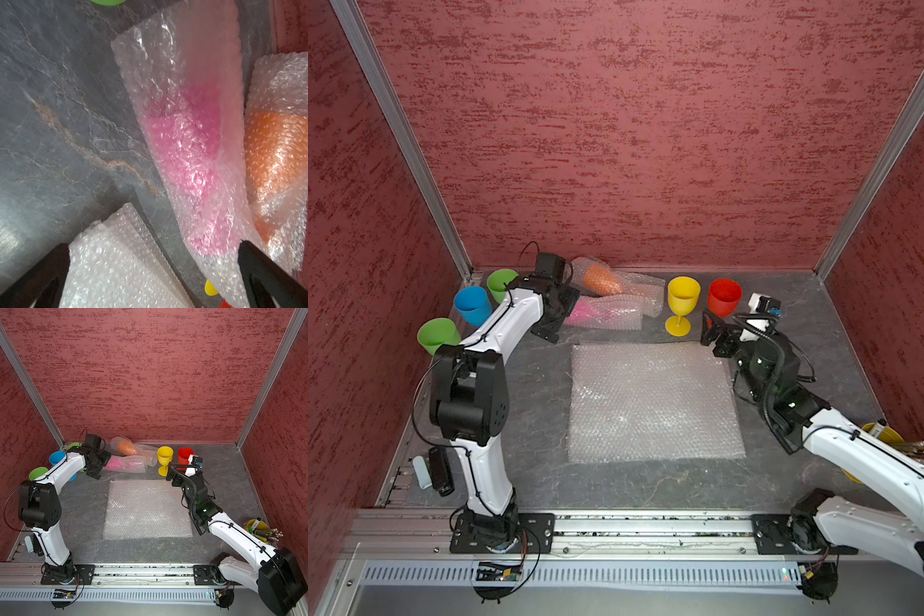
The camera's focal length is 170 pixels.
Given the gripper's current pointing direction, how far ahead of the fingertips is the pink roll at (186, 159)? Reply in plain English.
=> Projected onto the approach axis, the distance from the fingertips to the pink roll at (186, 159) comes to 6.2 centimeters.
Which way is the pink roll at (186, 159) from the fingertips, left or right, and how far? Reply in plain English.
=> Relative to the jaws, the side-to-side position of the pink roll at (186, 159) is 2.6 centimeters to the right.
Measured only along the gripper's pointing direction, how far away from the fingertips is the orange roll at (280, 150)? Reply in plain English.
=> The along-axis distance from the fingertips to the orange roll at (280, 150) works out to 12.1 centimeters.
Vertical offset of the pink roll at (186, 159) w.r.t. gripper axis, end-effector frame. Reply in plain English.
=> In the wrist view, the vertical jog that puts the tool tip in line with the pink roll at (186, 159) is 1.9 centimeters up.
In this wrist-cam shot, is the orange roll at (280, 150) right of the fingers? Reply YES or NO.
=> YES.
